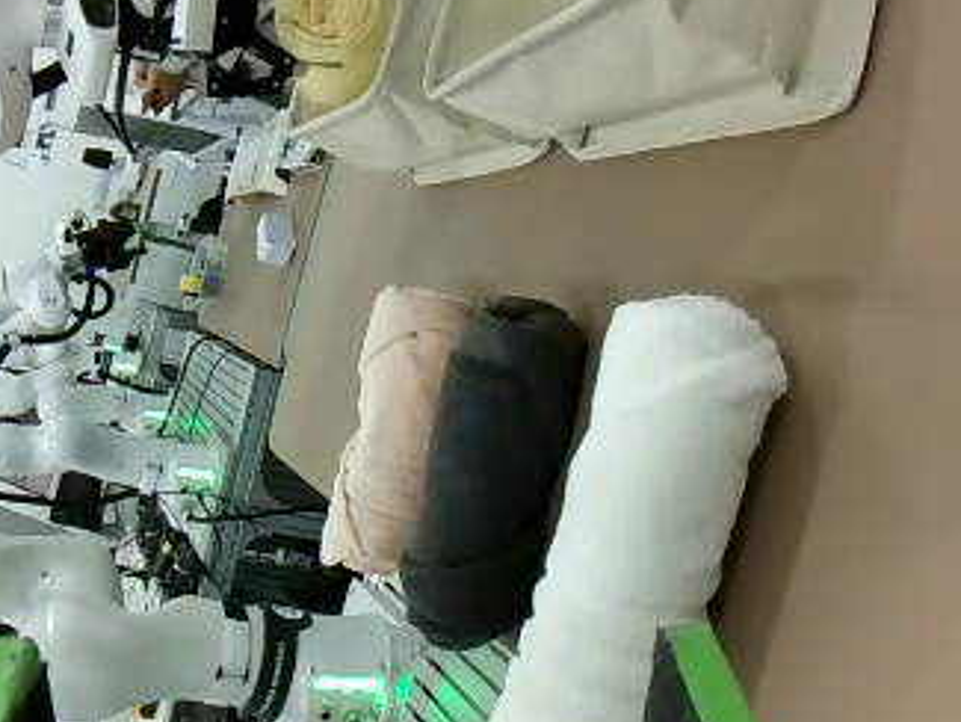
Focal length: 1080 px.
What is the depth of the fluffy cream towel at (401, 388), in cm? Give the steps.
Real size ≈ 21.0 cm
Endpoints: (354, 570), (427, 290)
Apparent size = √((427 - 354)² + (570 - 290)²) = 289 px
Depth = focal length · real size / apparent size = 1080 · 21.0 / 289 = 78.5 cm
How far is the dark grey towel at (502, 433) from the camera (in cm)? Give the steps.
Real size ≈ 20.6 cm
Endpoints: (453, 645), (533, 302)
Apparent size = √((533 - 453)² + (645 - 302)²) = 352 px
Depth = focal length · real size / apparent size = 1080 · 20.6 / 352 = 63.2 cm
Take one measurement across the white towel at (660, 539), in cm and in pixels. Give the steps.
Real size ≈ 7.1 cm
Endpoints: (564, 508), (719, 559)
Apparent size = √((719 - 564)² + (559 - 508)²) = 163 px
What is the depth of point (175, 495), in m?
2.22
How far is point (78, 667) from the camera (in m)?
0.95
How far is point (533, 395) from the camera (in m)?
0.60
